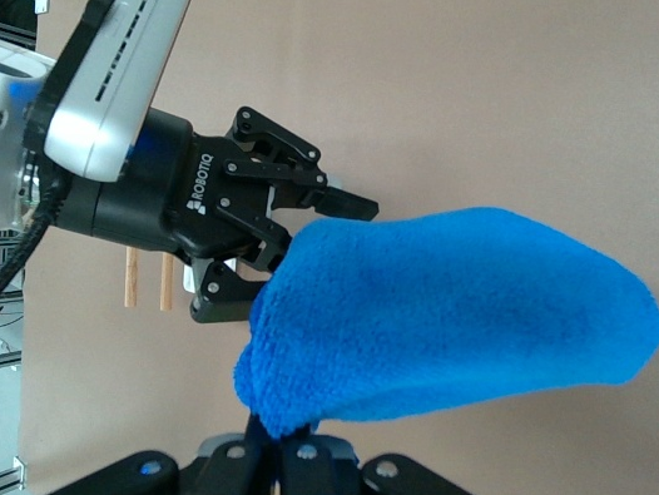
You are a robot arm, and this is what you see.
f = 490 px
Relative to the camera, the point at column 566, row 374 sits at a depth of 14.9 centimeters.
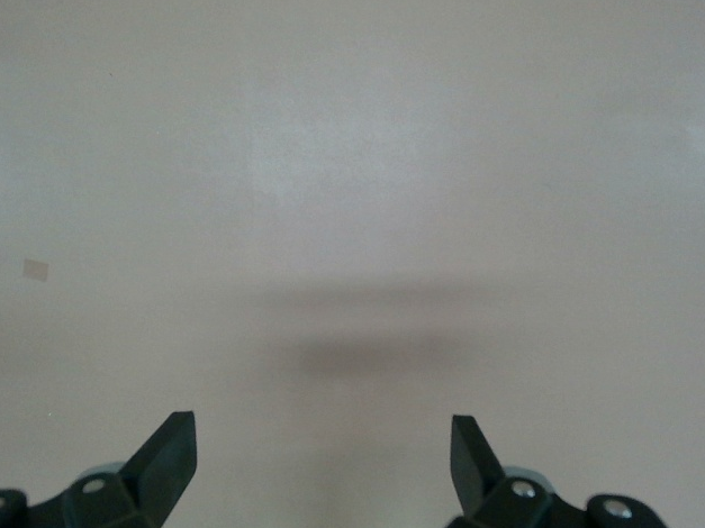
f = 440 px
Relative to the camera, the point at column 426, row 15 sits at a depth of 51.8 centimeters.
